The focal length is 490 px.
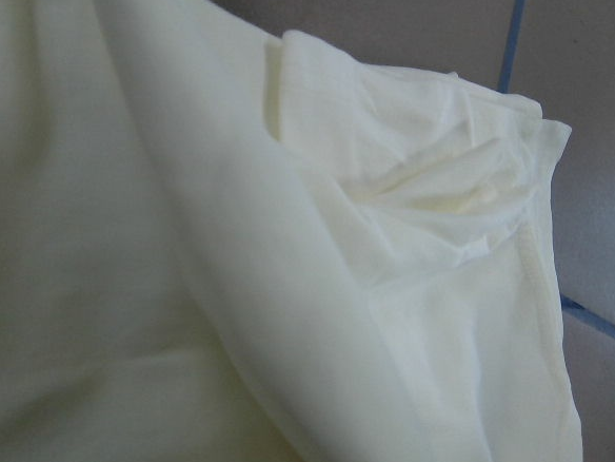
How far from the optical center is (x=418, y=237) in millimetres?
227

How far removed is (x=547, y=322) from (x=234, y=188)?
0.226 meters

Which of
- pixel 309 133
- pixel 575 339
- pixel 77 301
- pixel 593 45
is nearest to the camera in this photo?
pixel 77 301

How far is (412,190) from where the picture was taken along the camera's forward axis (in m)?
0.228

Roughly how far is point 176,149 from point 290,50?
66mm

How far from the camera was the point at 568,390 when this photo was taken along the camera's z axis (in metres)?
0.305

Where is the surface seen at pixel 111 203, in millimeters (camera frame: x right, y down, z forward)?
(-61, -9, 152)

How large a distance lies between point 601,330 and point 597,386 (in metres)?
0.041

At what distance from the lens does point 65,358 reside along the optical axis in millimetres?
144

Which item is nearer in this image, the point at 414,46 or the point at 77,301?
the point at 77,301

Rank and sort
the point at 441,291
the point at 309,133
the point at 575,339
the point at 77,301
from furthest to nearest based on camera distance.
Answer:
the point at 575,339, the point at 441,291, the point at 309,133, the point at 77,301

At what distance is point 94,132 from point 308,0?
0.108m

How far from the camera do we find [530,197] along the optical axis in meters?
0.289

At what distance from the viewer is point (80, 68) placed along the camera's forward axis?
0.481 feet

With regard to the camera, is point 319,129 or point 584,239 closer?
point 319,129

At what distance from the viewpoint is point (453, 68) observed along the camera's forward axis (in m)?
0.264

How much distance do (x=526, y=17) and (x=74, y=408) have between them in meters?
0.327

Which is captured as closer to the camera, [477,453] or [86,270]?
[86,270]

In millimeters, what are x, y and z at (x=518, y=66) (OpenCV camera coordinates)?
(131, -102, 304)

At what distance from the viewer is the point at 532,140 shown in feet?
0.962

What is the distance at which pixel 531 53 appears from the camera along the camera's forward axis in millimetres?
314

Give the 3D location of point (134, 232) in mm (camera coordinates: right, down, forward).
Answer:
(-55, 0, 156)

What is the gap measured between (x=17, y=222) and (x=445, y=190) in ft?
0.603
